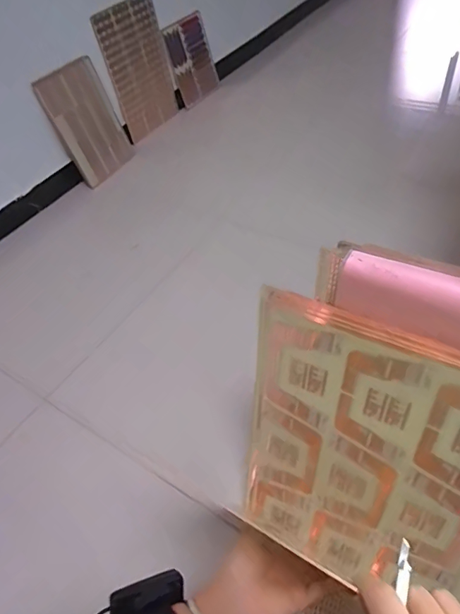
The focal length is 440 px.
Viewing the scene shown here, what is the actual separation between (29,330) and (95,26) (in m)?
1.134

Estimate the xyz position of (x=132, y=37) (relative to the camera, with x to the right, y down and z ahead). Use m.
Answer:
(-0.383, -1.061, 1.717)

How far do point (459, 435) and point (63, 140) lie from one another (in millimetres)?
1537

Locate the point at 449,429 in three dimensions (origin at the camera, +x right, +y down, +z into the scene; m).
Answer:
(0.251, 0.140, 0.499)

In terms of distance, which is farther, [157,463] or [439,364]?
[157,463]

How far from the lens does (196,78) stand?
203.3cm

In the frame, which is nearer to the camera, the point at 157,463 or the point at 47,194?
the point at 157,463

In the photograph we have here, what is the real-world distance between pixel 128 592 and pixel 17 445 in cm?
84.8

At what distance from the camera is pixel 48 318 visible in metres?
1.638

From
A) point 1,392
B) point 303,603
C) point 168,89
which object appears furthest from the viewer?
point 168,89

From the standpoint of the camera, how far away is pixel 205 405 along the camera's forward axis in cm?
136.0

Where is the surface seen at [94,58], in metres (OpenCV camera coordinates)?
(-0.493, -0.901, 1.582)

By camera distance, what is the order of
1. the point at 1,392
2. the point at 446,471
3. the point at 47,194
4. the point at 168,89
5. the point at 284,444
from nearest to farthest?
the point at 446,471 → the point at 284,444 → the point at 1,392 → the point at 47,194 → the point at 168,89

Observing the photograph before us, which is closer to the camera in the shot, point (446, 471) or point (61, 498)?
point (446, 471)

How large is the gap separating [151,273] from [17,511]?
76.3 cm

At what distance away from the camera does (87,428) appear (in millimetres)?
1201

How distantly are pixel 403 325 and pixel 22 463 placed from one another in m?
1.070

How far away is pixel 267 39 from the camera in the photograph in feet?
7.595

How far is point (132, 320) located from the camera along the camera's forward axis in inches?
47.73

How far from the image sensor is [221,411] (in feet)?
4.579

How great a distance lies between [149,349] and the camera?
4.118 ft

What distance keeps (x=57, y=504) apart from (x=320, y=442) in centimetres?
89.6

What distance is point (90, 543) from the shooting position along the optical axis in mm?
1217
